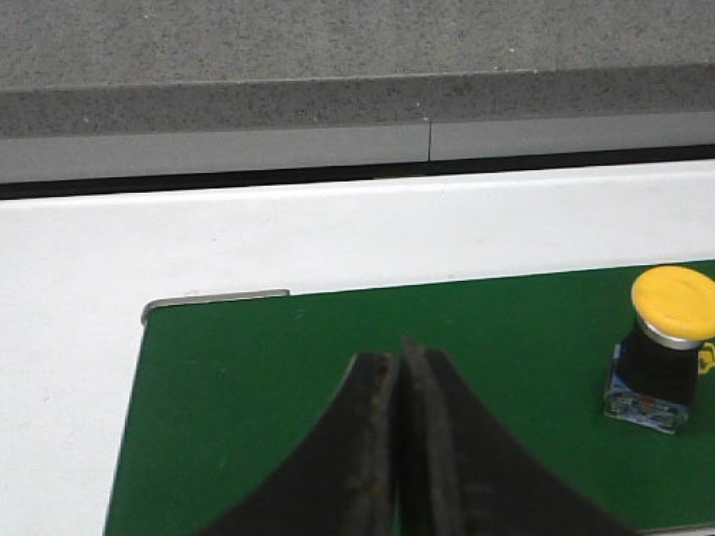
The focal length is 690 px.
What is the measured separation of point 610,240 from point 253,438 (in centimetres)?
31.2

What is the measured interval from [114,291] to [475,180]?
0.287m

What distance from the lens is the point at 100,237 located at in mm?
533

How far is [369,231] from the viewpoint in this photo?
1.725ft

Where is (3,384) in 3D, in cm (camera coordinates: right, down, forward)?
(-21.3, 7.0, 43.9)

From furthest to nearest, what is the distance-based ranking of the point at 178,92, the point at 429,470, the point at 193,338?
the point at 178,92, the point at 193,338, the point at 429,470

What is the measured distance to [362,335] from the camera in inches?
14.52

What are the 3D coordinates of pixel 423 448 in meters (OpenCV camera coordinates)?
(0.009, 0.024, 0.094)

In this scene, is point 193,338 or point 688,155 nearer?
point 193,338

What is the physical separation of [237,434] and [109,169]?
314 millimetres

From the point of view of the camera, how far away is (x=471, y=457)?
83 millimetres

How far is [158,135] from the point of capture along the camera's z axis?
539 millimetres

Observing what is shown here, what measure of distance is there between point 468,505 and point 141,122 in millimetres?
507

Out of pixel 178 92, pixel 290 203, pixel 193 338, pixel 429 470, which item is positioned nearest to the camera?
pixel 429 470

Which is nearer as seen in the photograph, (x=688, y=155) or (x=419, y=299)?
(x=419, y=299)

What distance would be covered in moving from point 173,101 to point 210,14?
11.2cm

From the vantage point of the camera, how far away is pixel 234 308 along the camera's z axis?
385 mm

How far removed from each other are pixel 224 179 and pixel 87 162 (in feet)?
0.343

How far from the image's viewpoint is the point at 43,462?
1.316ft

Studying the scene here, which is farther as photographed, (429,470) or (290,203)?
(290,203)

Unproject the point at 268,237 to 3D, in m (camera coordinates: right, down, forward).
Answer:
(-0.066, -0.023, 0.526)

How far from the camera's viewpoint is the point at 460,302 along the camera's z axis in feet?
1.249

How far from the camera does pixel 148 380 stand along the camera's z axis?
354 millimetres
